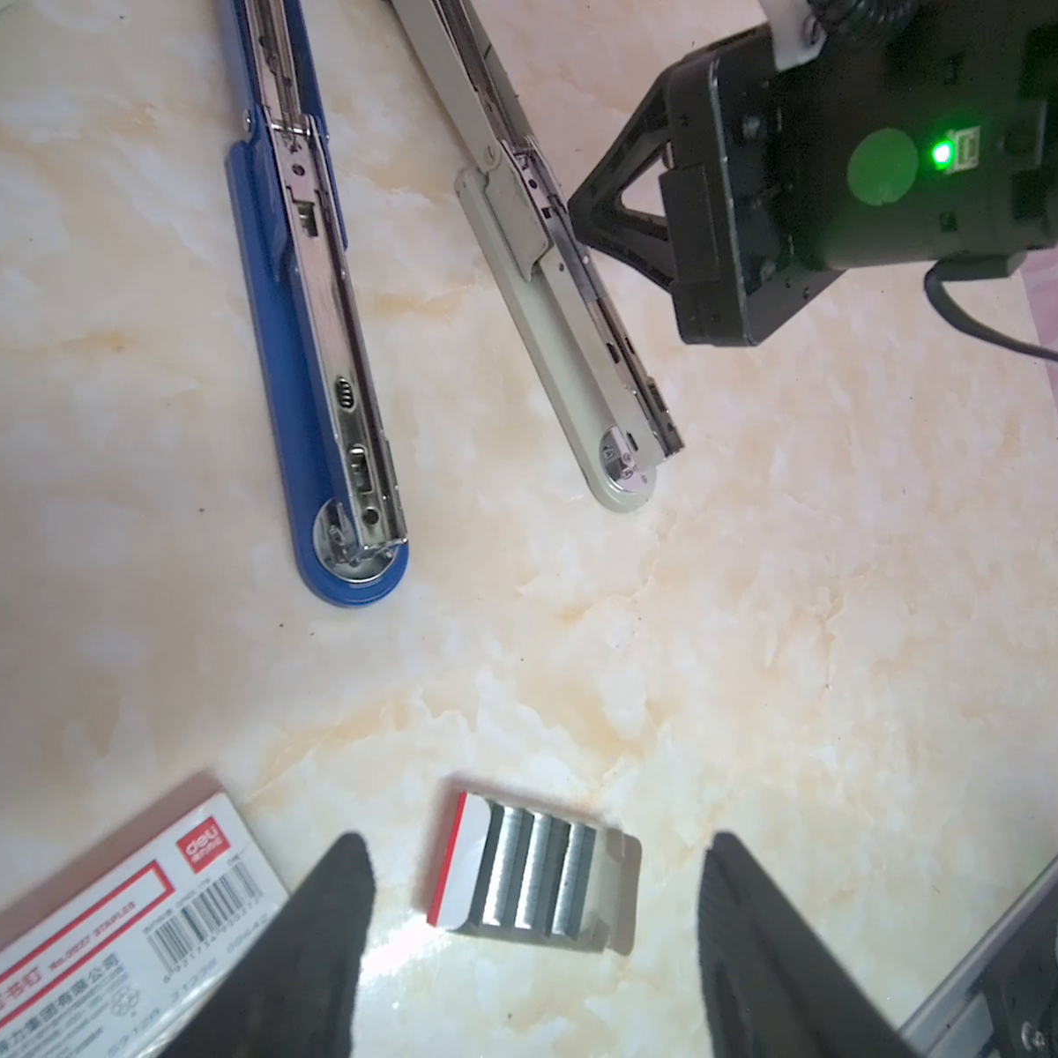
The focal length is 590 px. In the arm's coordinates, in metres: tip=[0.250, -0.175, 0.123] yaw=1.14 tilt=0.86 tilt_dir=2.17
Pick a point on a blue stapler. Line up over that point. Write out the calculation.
Blue stapler: pixel (335, 453)
Going straight down, the gripper lands at: (341, 776)
Gap right in the picture: about -0.016 m
Gap up in the picture: about 0.092 m
Picture right, in the arm's axes = (cos(yaw), sin(yaw)) = (cos(1.14), sin(1.14)) = (0.418, 0.909)
Picture up, in the arm's axes = (-sin(yaw), cos(yaw)) = (-0.909, 0.418)
Move = gap right * picture right + gap up * picture up = -0.016 * (0.418, 0.909) + 0.092 * (-0.909, 0.418) = (-0.090, 0.024) m
Target = tip + move = (0.250, -0.175) + (-0.090, 0.024) = (0.160, -0.151) m
Distance to move = sqrt((-0.090)^2 + 0.024^2) = 0.093 m
Lined up before moving (within 0.02 m)? 0.093 >= 0.02, so no
